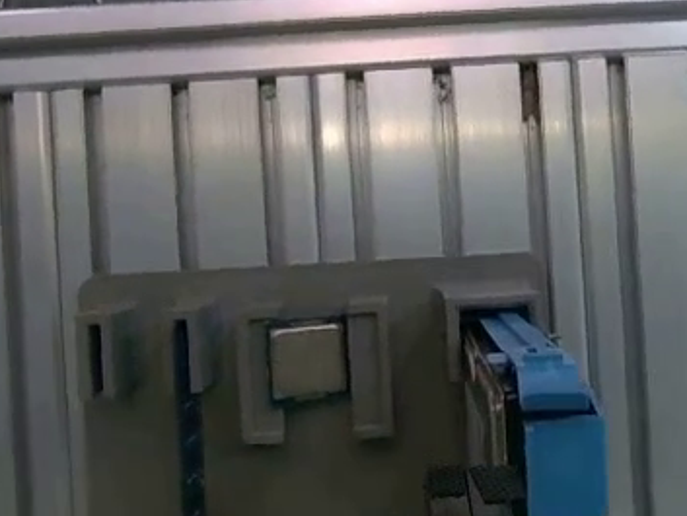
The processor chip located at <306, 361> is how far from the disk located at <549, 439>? Estimated: 16.2 cm.
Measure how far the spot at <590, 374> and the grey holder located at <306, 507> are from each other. About 14.0 cm.
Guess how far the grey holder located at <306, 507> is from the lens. Estimated at 34.9 cm.
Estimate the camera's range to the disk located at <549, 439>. Depth: 19.1 cm.
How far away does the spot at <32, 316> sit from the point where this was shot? Around 36.7 cm.
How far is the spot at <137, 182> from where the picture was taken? That's 36.0 cm.
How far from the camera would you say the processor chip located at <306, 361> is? Close to 33.9 cm.
